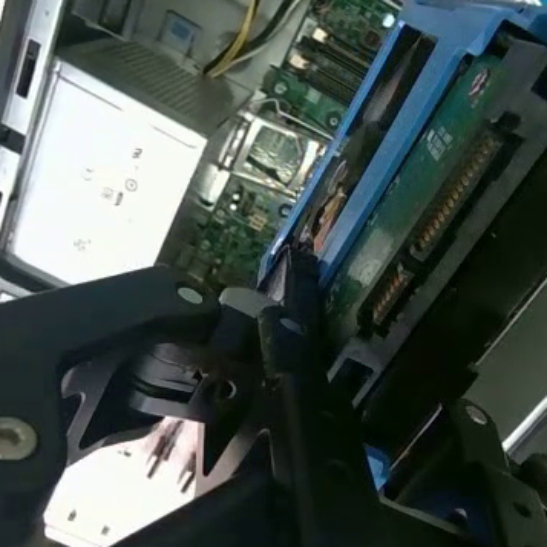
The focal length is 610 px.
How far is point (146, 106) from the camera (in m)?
0.294
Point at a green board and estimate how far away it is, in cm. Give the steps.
Location: (437, 157)
Opposite edges: (329, 328), (497, 59)
Size in pixels = sqrt((497 - 329)**2 + (328 - 59)**2) = 317 px
Actual size ~ 6.2 cm
Depth = focal length * actual size / size in pixels = 610 * 6.2 / 317 = 11.9 cm
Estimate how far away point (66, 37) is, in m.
0.290
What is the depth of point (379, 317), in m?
0.121
